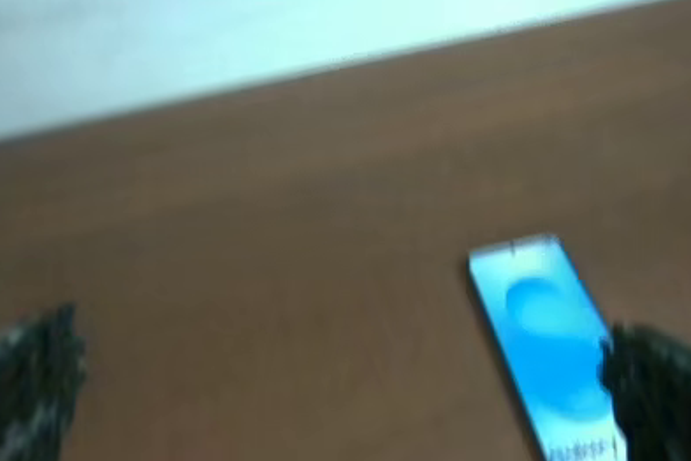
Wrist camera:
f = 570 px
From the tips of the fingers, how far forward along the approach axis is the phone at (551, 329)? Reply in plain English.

The phone at (551, 329): 8.9 inches.

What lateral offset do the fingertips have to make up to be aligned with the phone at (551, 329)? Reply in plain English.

Probably 5.3 inches right.

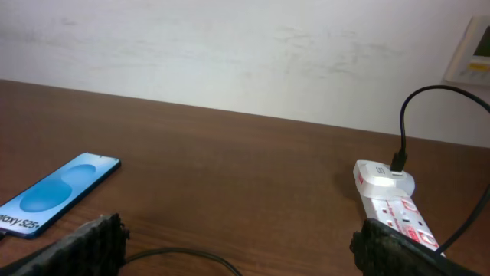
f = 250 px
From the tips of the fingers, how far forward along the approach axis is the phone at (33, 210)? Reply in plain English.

The phone at (33, 210): 6.4 inches.

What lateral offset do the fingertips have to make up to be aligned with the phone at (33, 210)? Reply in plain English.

Probably 10.1 inches left.

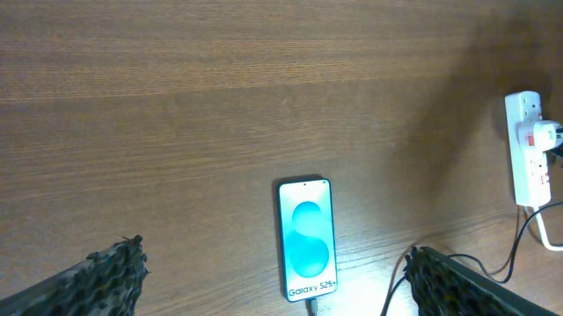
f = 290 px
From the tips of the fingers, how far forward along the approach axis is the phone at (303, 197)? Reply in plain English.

The phone at (303, 197): 9.7 inches.

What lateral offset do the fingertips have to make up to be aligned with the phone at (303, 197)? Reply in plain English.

Probably 1.1 inches right.

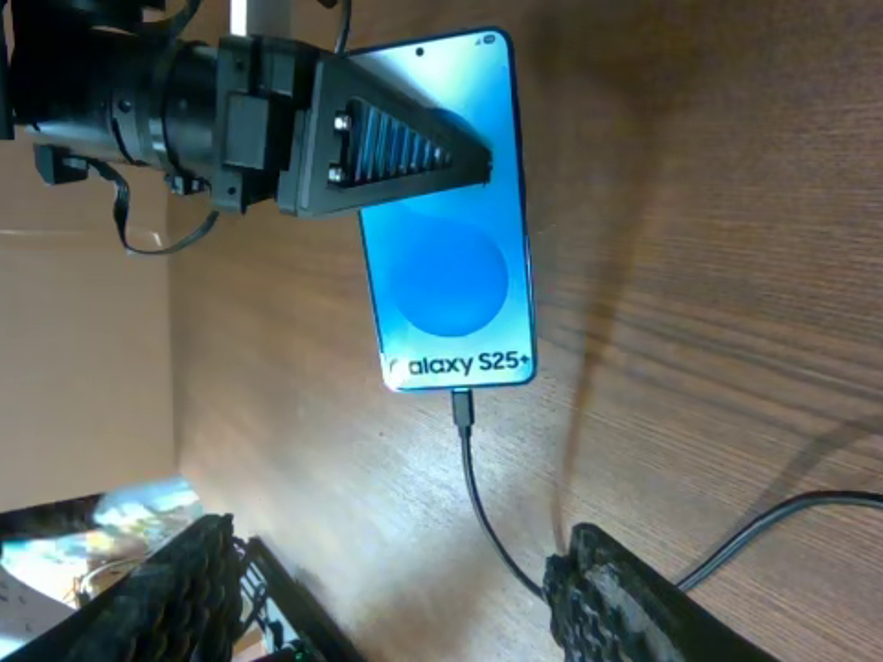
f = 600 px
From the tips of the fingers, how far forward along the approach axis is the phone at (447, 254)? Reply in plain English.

The phone at (447, 254): 7.4 inches.

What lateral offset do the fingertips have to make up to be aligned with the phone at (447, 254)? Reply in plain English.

Probably 0.7 inches right.

